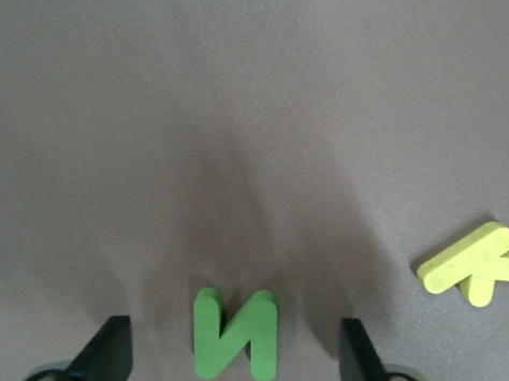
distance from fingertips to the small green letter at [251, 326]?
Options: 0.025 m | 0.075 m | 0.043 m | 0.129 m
0.025 m
